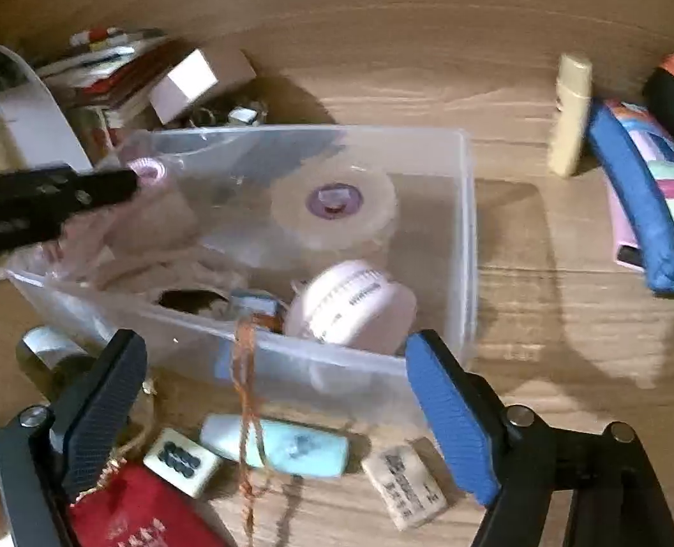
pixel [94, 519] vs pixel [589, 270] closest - Pixel [94, 519]
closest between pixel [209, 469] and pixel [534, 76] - Pixel [209, 469]
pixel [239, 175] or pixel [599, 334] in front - Pixel [599, 334]
